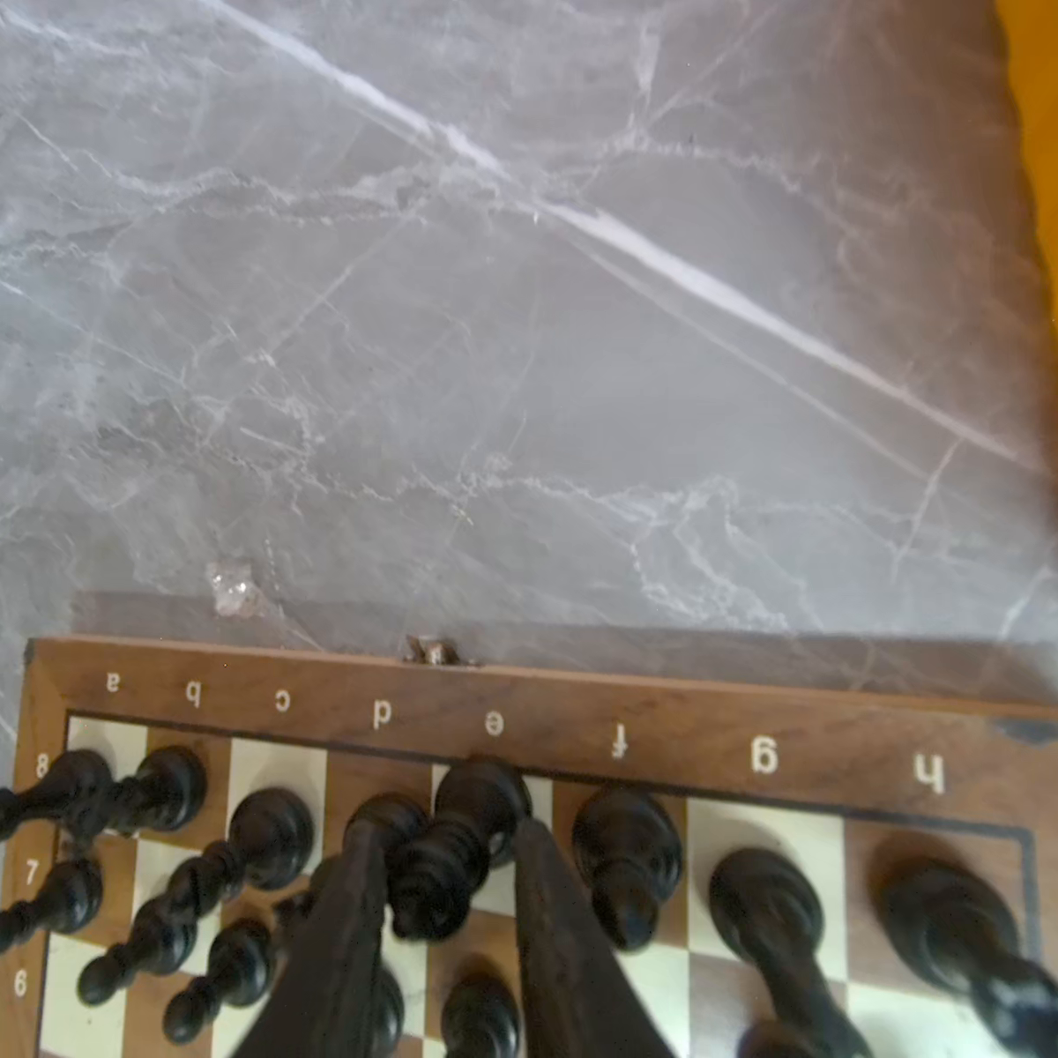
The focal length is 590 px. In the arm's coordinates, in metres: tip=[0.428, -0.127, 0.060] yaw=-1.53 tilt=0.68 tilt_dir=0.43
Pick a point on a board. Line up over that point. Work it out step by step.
Board: pixel (540, 706)
Going straight down, the gripper lands at: (452, 853)
Offset right in the image: about 0.011 m
Offset up in the image: about 0.019 m
Image right, in the arm's axes = (cos(yaw), sin(yaw)) = (cos(-1.53), sin(-1.53)) = (0.041, -0.999)
Image up, in the arm's axes = (-sin(yaw), cos(yaw)) = (0.999, 0.041)
Move = offset right * image right + offset up * image up = 0.011 * (0.041, -0.999) + 0.019 * (0.999, 0.041) = (0.019, -0.010) m
Target = tip + move = (0.428, -0.127) + (0.019, -0.010) = (0.447, -0.137) m
Distance to move = sqrt(0.019^2 + (-0.010)^2) = 0.021 m
Already lined up (within 0.02 m)? 0.021 >= 0.02, so no
